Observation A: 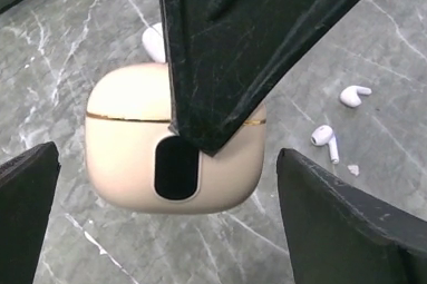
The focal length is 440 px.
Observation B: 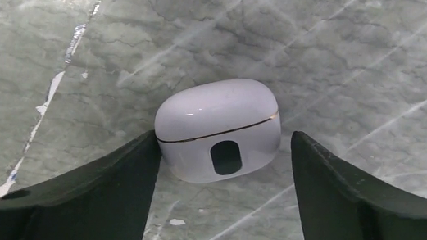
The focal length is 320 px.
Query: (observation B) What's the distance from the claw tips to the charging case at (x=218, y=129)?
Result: 22 millimetres.
